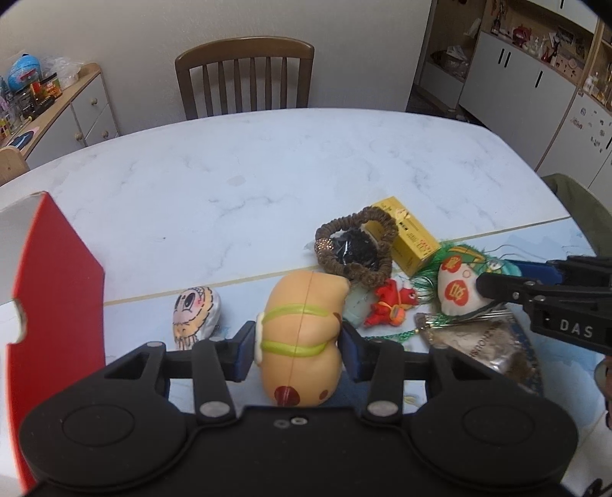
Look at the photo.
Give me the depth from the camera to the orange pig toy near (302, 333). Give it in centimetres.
12.9
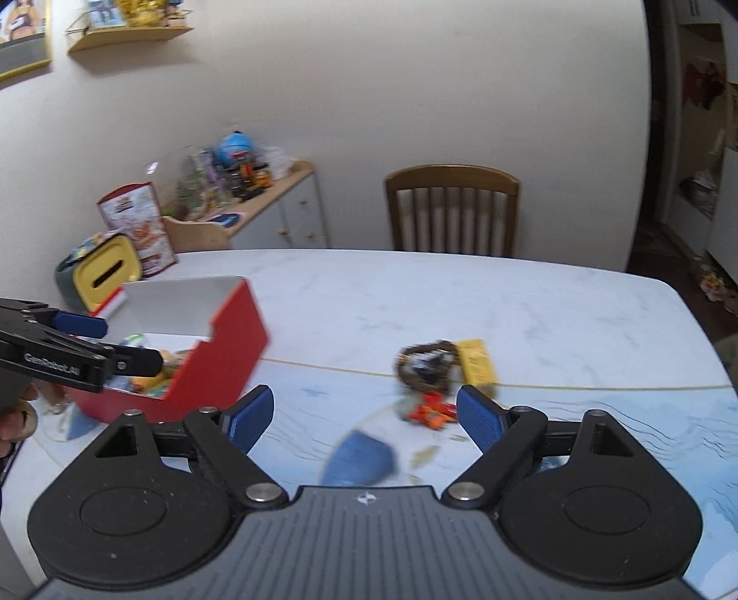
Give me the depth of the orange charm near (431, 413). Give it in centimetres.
33.5
